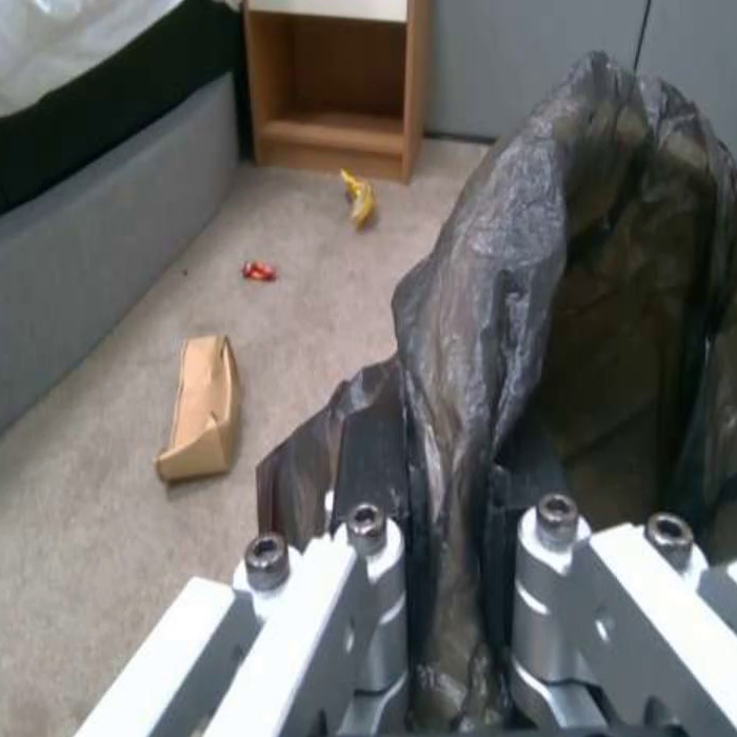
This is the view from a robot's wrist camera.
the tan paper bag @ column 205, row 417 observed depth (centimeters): 66
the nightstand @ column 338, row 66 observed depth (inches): 57
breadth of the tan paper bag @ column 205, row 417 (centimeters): 8
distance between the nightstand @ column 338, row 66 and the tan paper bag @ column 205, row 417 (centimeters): 107
